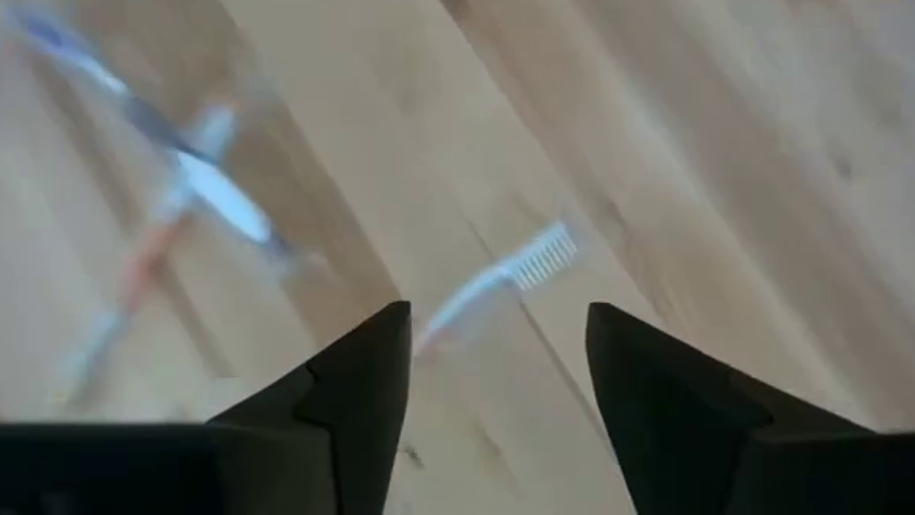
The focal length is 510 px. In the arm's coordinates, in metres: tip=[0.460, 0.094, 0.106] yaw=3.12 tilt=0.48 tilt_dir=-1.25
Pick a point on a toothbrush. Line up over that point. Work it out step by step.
Toothbrush: at (547, 255)
Spot straight below the gripper: (523, 301)
Error right in the image ≈ 0.011 m
Error up in the image ≈ 0.020 m
Image right, in the arm's axes = (cos(yaw), sin(yaw)) = (cos(3.12), sin(3.12)) = (-1.000, 0.022)
Image up, in the arm's axes = (-sin(yaw), cos(yaw)) = (-0.022, -1.000)
Move = error right * image right + error up * image up = 0.011 * (-1.000, 0.022) + 0.020 * (-0.022, -1.000) = (-0.011, -0.020) m
Target = tip + move = (0.460, 0.094) + (-0.011, -0.020) = (0.449, 0.074) m
Distance to move = sqrt((-0.011)^2 + (-0.020)^2) = 0.023 m
Lined up already (within 0.02 m)? 0.023 >= 0.02, so no
